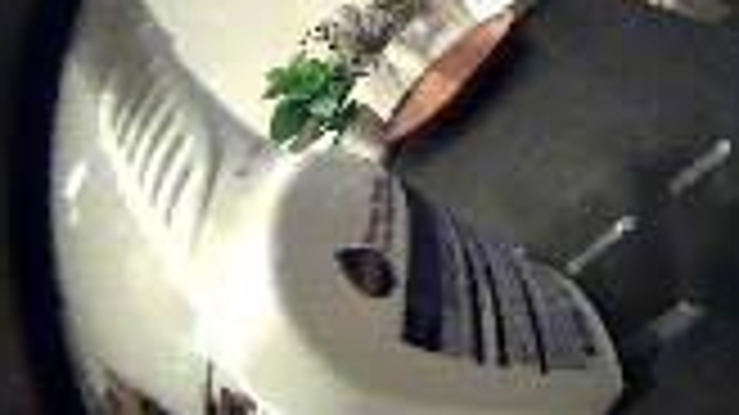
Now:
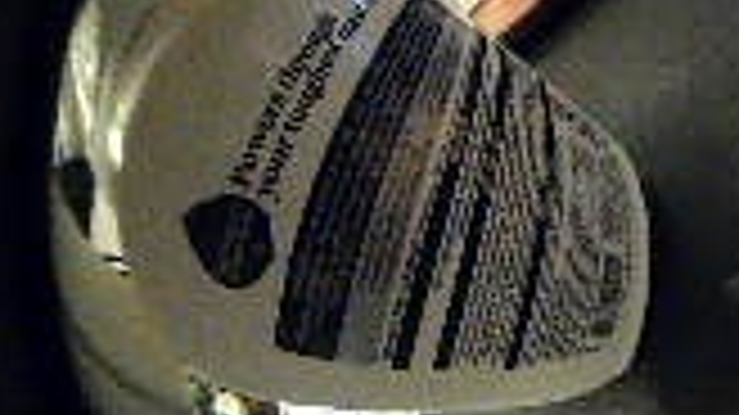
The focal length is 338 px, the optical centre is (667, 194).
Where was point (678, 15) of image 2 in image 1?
[562, 92]
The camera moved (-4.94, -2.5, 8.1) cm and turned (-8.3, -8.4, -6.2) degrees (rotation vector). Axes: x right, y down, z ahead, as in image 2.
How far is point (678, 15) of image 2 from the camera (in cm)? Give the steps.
In image 1: (562, 92)
Lens distortion: too large to triangulate
Depth by eye ≈ 21.9 cm
